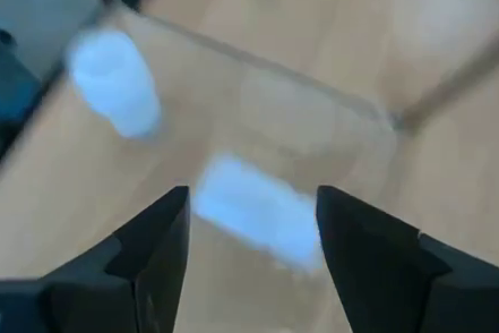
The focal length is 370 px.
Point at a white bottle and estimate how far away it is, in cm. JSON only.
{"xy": [108, 68], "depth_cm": 15.9}
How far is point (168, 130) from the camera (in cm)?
21.4
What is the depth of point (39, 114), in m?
0.218
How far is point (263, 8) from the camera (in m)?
0.296
